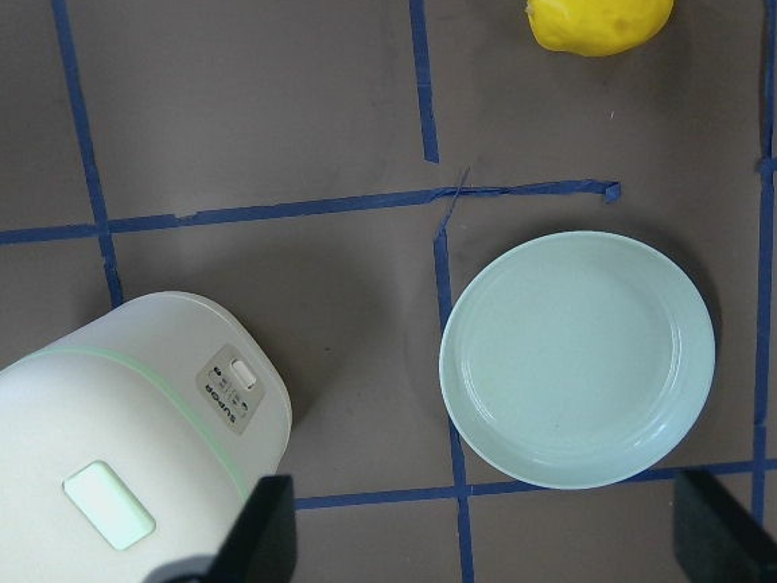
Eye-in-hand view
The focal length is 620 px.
Along the approach vector, what's the offset from the TCP to the button at (x=244, y=374), in m? Round it.
Roughly 0.24 m.

Looking at the image, is the button at (x=244, y=374) situated on the gripper's left or right?
Left.

